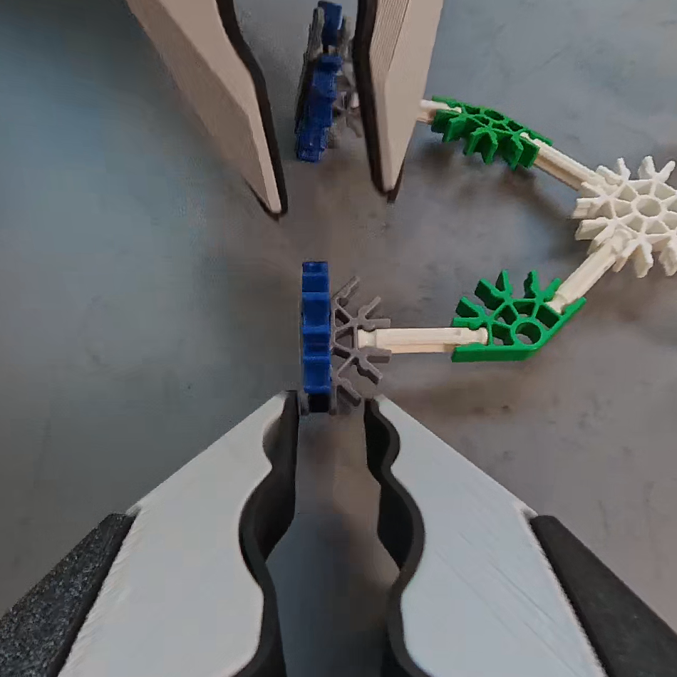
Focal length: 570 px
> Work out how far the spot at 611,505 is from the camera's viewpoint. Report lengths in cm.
14.9 cm.
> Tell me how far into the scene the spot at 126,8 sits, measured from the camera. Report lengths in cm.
22.2 cm.
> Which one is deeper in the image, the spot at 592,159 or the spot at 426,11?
The spot at 592,159.
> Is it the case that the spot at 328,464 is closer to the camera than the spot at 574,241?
Yes.
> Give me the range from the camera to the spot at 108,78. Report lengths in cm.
21.0 cm.
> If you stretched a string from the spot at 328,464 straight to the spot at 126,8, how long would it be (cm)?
17.0 cm.
